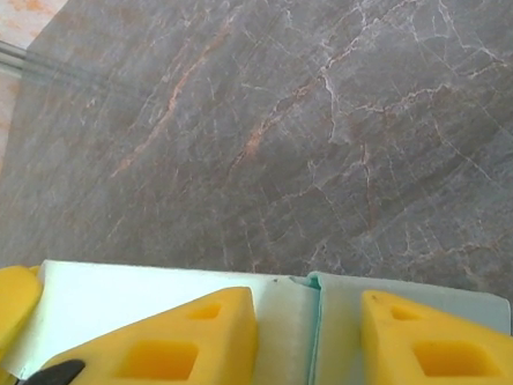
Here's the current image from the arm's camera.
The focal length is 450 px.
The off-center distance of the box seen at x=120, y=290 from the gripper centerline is 6 cm to the left.
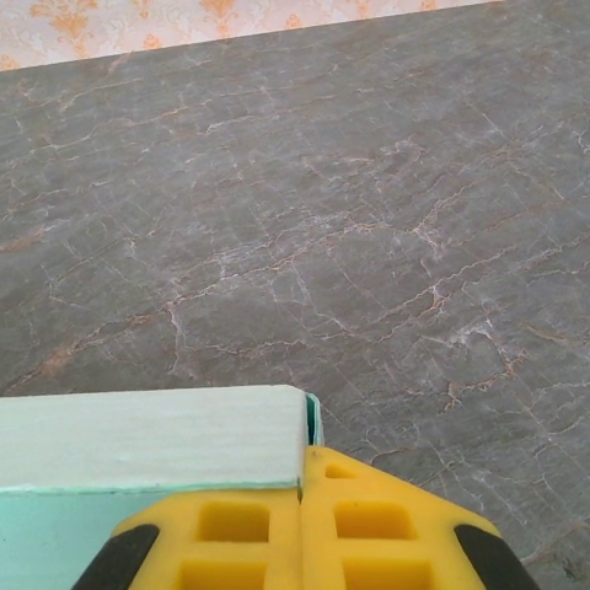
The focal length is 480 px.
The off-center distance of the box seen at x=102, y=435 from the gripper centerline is 4 cm to the left.
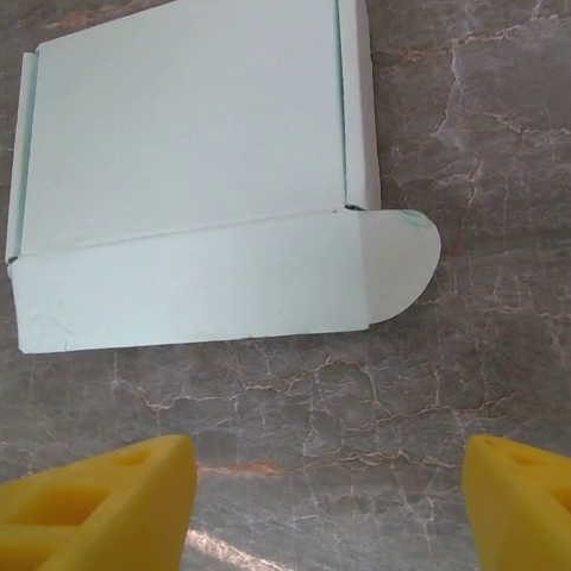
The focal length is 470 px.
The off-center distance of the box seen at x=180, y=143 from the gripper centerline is 6 cm to the left.
